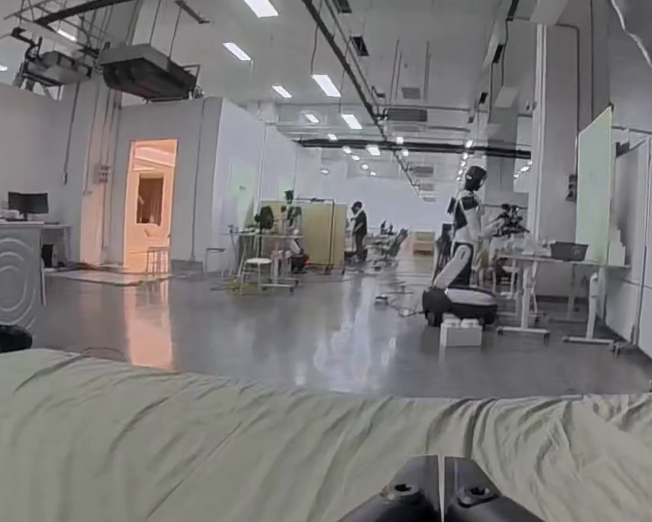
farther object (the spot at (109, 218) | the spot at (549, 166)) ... The spot at (109, 218)
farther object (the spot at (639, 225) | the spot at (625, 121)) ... The spot at (625, 121)
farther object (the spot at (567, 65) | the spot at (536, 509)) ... The spot at (567, 65)
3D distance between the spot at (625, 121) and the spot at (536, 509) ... 6.6m
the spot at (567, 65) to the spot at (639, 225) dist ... 3.4m
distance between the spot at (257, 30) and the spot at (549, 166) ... 5.3m
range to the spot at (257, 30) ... 7.0m
